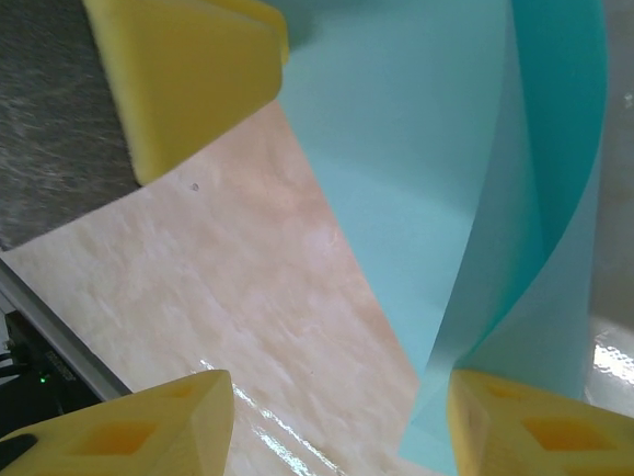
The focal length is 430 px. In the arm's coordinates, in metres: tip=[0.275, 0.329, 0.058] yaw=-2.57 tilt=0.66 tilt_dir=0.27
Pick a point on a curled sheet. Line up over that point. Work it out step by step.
Curled sheet: at (444, 91)
Going straight down, the gripper lands at: (436, 307)
Error right in the image ≈ 0.000 m
Error up in the image ≈ 0.063 m
Image right, in the arm's axes = (cos(yaw), sin(yaw)) = (cos(-2.57), sin(-2.57)) = (-0.841, -0.541)
Image up, in the arm's axes = (-sin(yaw), cos(yaw)) = (0.541, -0.841)
Move = error right × image right + error up × image up = 0.000 × (-0.841, -0.541) + 0.063 × (0.541, -0.841) = (0.034, -0.053) m
New position = tip + move = (0.275, 0.329) + (0.034, -0.053) = (0.309, 0.276) m
Distance to move = √(0.034² + (-0.053)²) = 0.063 m
Lined up already (within 0.02 m)? 0.063 ≥ 0.02, so no
